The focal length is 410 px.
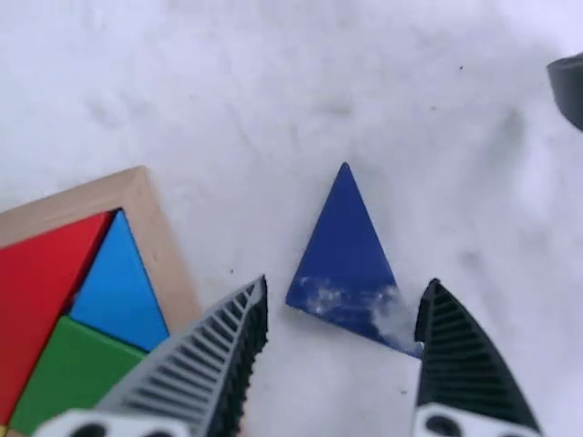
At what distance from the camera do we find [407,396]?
0.435 ft

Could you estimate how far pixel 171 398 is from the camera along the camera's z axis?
8.1 centimetres

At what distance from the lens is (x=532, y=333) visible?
0.443 ft

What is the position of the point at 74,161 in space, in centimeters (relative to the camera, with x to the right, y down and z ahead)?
(-6.8, -1.8, 12.9)

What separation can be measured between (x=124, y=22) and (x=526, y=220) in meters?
0.144

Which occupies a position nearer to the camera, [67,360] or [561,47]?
[67,360]

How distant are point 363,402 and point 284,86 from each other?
0.104 meters

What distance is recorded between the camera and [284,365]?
131 mm

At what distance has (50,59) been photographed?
12.9cm

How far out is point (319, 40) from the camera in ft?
0.438

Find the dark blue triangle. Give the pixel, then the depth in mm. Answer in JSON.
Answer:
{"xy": [344, 255], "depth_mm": 125}

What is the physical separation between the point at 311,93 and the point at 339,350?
0.083 meters

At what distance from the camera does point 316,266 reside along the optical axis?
125mm

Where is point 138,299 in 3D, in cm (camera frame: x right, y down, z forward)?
(-4.4, 2.3, 12.0)

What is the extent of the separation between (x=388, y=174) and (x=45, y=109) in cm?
11.0

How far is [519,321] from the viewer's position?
0.443 ft
